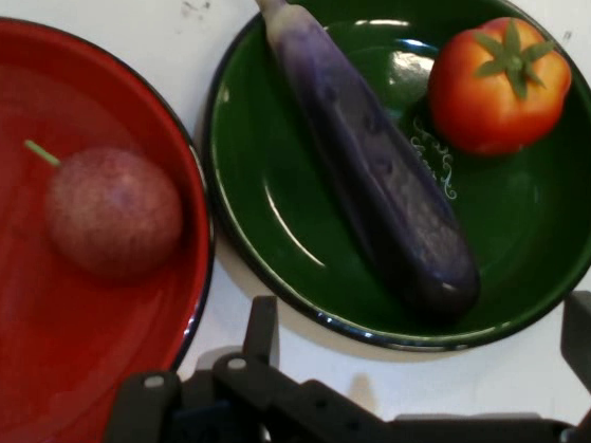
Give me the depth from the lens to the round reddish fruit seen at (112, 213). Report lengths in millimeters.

285 millimeters.

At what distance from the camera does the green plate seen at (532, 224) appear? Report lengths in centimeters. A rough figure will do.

37 centimeters.

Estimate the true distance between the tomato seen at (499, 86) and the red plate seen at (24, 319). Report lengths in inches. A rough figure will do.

10 inches.

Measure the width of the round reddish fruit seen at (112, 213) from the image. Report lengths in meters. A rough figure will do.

0.06 meters.

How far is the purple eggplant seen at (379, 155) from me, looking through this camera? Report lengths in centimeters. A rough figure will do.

33 centimeters.

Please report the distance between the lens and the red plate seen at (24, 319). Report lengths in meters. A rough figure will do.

0.32 meters.

